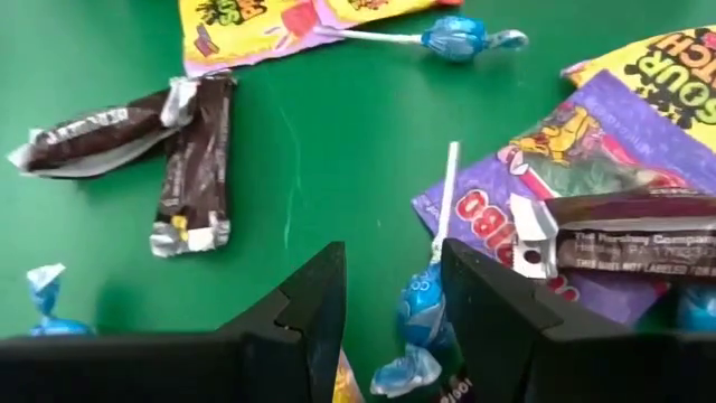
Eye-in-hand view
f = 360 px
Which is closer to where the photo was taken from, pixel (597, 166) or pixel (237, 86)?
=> pixel (597, 166)
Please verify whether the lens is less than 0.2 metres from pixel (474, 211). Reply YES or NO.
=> YES
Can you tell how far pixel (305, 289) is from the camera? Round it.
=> roughly 0.07 metres
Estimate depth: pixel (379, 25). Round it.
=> roughly 0.18 metres
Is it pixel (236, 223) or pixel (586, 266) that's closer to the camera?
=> pixel (586, 266)
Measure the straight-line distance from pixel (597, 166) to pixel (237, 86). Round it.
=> roughly 0.15 metres
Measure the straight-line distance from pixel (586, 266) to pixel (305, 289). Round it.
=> roughly 0.08 metres
